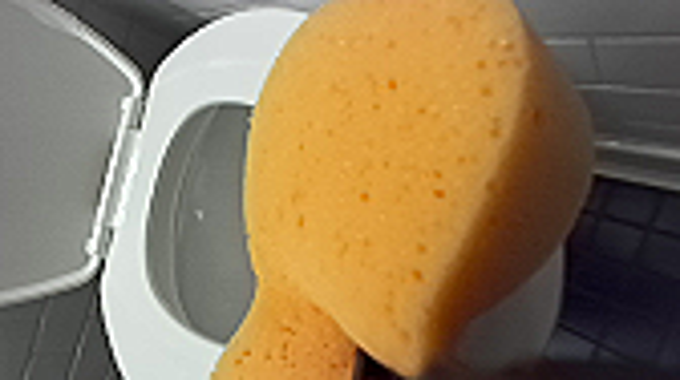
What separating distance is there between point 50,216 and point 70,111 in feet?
0.426

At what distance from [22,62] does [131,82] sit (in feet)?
0.359

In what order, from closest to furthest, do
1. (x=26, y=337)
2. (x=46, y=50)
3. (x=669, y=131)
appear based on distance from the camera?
(x=669, y=131), (x=46, y=50), (x=26, y=337)

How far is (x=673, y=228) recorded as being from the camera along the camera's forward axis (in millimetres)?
401

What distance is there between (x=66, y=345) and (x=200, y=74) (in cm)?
71.8

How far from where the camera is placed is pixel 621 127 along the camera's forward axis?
1.034 feet

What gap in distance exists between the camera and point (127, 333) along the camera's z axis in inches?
14.38

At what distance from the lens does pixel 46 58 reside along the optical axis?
40.7 centimetres

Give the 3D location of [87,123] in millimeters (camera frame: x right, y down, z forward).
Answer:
(-301, -86, 434)

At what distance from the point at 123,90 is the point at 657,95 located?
538mm

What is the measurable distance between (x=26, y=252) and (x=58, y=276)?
0.045m

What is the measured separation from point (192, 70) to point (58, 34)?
0.182 metres

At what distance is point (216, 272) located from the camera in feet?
1.453

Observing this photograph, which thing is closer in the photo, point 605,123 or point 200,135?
point 605,123

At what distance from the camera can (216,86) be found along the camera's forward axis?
355 mm

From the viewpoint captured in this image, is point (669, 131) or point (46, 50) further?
point (46, 50)

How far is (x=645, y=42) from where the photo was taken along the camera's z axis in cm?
19.8

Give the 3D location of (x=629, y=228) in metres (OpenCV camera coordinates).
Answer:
(0.365, 0.043, 0.428)

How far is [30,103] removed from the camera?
407 millimetres

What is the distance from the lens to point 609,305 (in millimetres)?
428

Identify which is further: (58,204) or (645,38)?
(58,204)

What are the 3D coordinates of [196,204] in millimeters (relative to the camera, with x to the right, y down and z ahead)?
(-172, 14, 454)

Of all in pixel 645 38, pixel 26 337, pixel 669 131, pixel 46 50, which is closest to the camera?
pixel 645 38
